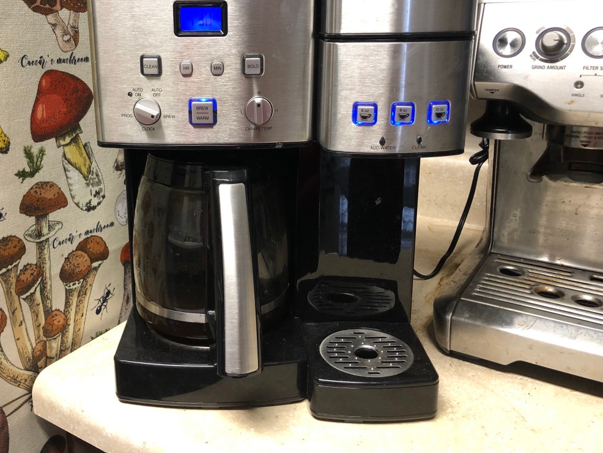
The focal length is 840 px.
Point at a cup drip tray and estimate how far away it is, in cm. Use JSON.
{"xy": [367, 353], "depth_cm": 73.1}
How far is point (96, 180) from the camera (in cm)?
81.2
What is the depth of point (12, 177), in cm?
72.9
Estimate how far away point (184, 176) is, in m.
0.708
